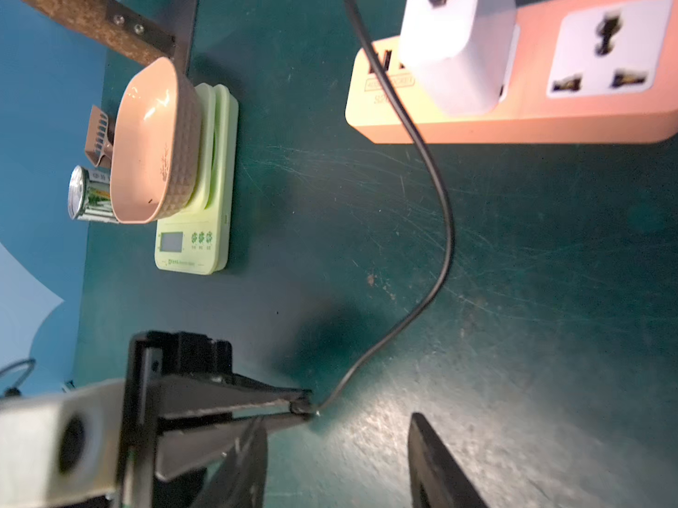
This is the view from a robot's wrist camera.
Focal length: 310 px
### Sideways move to line up with the scale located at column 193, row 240, please.
left by 14.9 centimeters

### Given the gripper's current pointing direction, how far ahead of the fingertips is the scale?
24.7 centimeters

